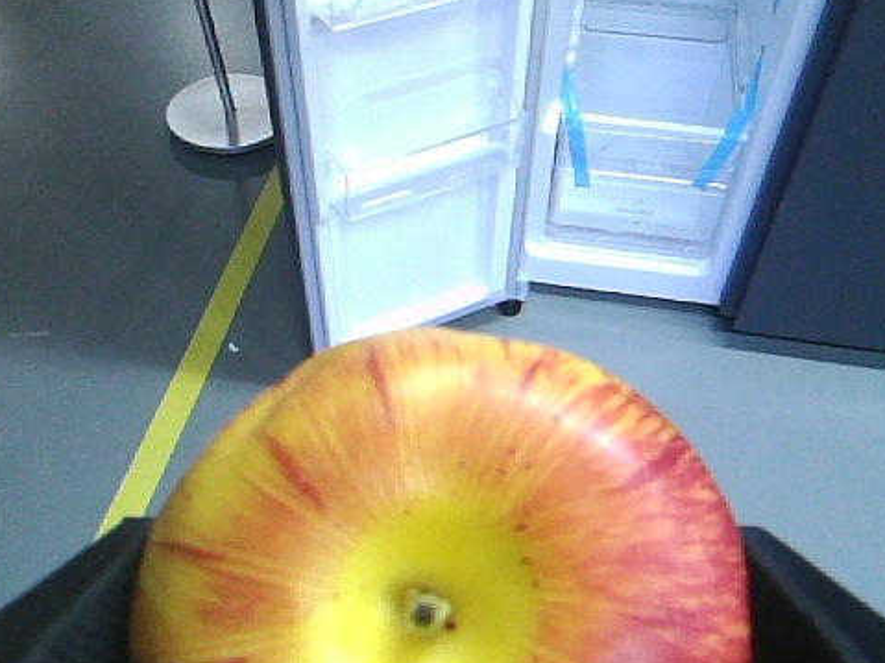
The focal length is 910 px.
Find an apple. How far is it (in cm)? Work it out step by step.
Position in the image: (440, 591)
Edges: (137, 580), (745, 580)
Apparent size = 745 - 137 = 608 px
True size: about 6.7 cm
Distance from the camera = focal length * true size / apparent size = 910 * 6.7 / 608 = 10.0 cm
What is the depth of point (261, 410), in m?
0.111
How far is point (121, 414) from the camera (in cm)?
150.8
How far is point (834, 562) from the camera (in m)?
1.340
